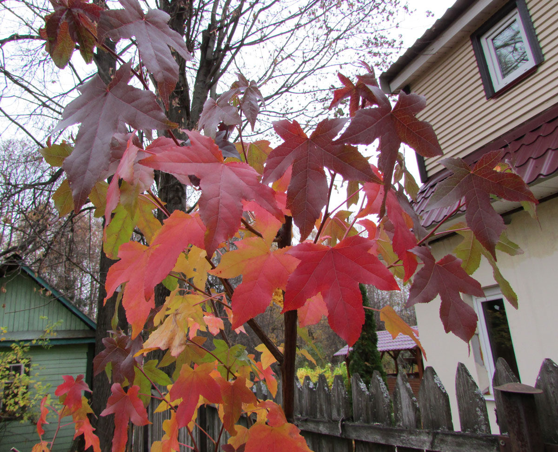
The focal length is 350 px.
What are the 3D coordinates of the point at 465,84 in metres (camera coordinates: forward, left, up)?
(6.07, -3.24, 2.46)

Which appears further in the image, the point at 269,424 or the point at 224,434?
the point at 224,434

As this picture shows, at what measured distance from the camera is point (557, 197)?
4.03 m

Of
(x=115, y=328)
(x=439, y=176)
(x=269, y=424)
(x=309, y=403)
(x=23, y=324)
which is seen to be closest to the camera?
(x=269, y=424)

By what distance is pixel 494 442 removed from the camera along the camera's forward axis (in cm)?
147

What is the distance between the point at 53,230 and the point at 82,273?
19.0 ft

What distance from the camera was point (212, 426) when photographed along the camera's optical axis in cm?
279

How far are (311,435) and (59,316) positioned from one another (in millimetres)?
10636

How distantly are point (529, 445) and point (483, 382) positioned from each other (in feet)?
13.5

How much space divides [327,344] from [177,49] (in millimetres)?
21081

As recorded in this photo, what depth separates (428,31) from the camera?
20.0 feet

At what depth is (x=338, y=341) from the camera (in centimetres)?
2044

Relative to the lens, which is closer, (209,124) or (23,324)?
(209,124)

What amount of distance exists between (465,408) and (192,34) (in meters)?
5.46

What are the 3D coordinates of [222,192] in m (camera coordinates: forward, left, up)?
(0.56, 0.09, 0.05)

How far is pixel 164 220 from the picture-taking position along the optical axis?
2.15 feet

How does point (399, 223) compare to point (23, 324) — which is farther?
point (23, 324)

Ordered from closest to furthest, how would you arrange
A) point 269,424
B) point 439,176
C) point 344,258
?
point 344,258 < point 269,424 < point 439,176

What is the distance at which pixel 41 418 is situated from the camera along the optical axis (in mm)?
1853

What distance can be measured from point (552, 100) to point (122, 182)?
19.2 feet

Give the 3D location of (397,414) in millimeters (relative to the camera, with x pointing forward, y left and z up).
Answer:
(1849, -627, -999)

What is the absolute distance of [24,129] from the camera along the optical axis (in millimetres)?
5566

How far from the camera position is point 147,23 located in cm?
72
